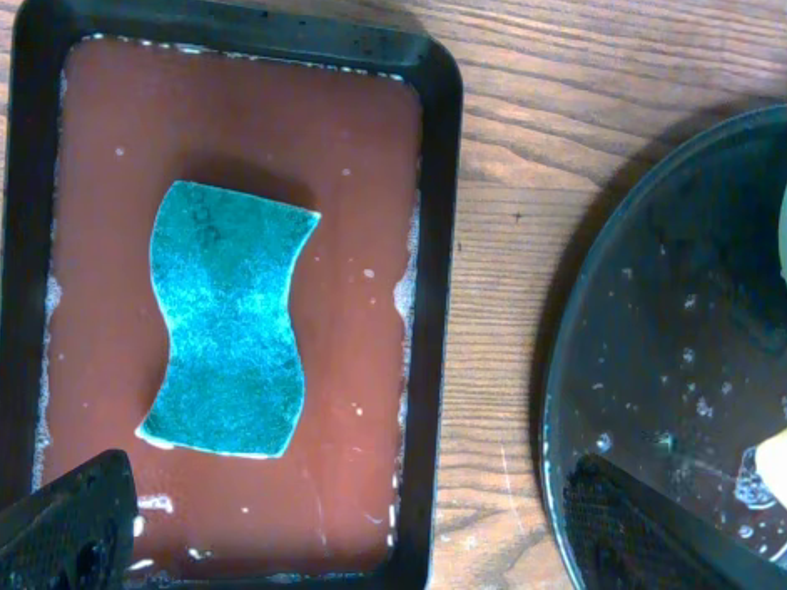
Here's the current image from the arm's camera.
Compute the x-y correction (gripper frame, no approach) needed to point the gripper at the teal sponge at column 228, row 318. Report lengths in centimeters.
Left 5.3 cm, down 4.5 cm.

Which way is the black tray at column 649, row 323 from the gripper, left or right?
Right.

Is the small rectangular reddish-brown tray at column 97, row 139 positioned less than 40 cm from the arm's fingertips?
Yes.

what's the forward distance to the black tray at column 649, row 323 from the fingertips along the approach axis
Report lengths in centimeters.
19.9 cm.

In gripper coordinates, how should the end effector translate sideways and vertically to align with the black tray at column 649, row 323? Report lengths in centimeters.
Right 17.2 cm, down 8.1 cm.

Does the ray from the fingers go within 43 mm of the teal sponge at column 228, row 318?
No.

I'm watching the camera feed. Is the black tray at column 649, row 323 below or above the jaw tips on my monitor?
Above.

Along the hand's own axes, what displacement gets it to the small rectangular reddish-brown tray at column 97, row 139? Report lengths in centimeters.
Left 11.6 cm, up 2.5 cm, forward 18.2 cm.

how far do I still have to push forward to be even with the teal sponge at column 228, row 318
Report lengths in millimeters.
140 mm.

